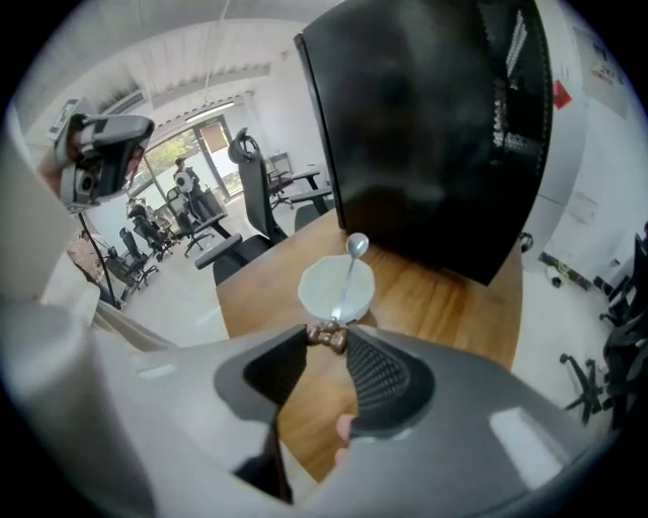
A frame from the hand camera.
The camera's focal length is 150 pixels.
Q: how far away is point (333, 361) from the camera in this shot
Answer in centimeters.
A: around 19.5 cm
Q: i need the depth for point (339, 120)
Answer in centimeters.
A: around 21.8 cm
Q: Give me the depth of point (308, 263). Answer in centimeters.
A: around 36.7 cm
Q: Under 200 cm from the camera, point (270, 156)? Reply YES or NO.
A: NO
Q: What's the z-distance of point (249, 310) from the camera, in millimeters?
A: around 296 mm
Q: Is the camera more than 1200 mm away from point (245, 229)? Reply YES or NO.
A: YES
